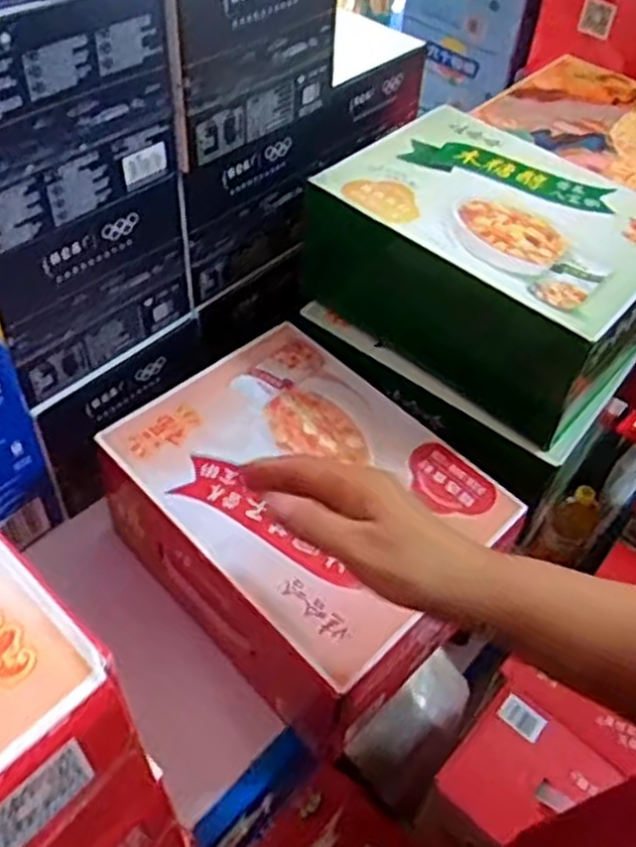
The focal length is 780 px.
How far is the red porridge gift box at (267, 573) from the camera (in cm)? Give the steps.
Endpoints: (157, 397), (426, 660)
Physical size ≈ 30.3 cm
Size in the image = √((426 - 157)² + (660 - 397)²) = 376 px
Depth = focal length · physical size / size in the image = 780 · 30.3 / 376 = 62.9 cm
